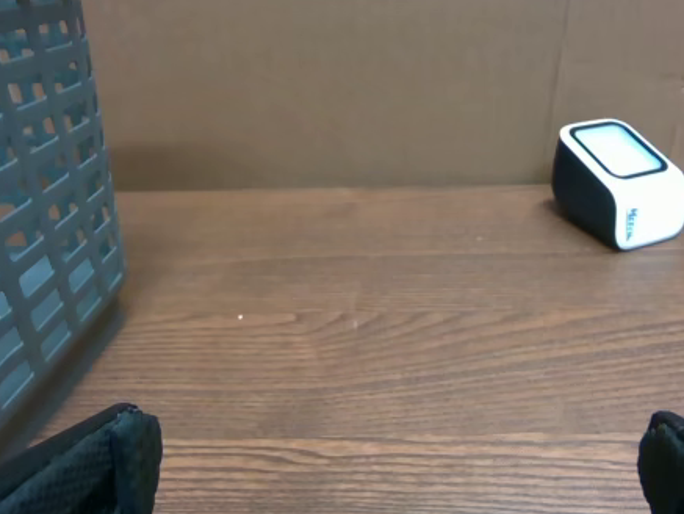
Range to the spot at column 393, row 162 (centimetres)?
About 61.9 centimetres

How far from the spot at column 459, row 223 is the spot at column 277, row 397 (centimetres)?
About 28.1 centimetres

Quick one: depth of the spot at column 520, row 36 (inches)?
About 20.7 inches

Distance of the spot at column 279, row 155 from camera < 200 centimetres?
Yes

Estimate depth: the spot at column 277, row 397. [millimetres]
About 336 millimetres

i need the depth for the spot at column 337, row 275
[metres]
About 0.458 metres

